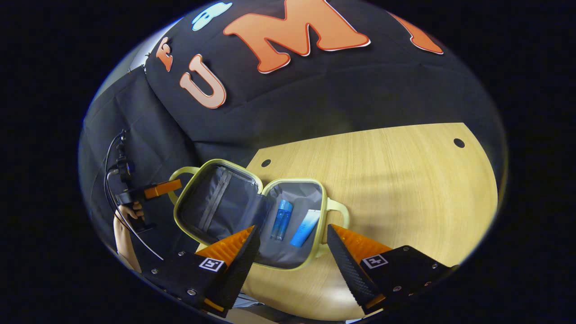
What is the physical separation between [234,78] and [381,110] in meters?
0.558

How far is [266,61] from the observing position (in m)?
0.348

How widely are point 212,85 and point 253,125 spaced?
0.996 feet

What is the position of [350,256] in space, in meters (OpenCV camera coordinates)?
(0.046, 0.076, 0.080)

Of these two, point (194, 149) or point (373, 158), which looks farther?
point (194, 149)

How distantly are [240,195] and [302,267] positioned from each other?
295 mm

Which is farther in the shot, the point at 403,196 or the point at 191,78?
the point at 191,78

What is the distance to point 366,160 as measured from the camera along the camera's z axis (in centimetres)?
42.9

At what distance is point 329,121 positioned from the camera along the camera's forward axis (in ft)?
1.741

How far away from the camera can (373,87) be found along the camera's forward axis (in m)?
0.332

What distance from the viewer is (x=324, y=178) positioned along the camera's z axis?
0.470 m

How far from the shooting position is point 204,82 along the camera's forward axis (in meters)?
0.463

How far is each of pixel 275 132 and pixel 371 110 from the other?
0.443 metres

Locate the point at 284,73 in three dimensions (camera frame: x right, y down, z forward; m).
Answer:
(-0.014, -0.343, 0.383)

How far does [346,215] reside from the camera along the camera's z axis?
0.976 ft

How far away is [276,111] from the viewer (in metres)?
0.551

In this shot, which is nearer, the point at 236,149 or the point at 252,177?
the point at 252,177

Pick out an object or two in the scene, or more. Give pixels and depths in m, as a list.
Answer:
- wooden table (405,180): 0.306 m
- blue bottle (281,219): 0.386 m
- pale yellow-green suitcase (317,234): 0.278 m
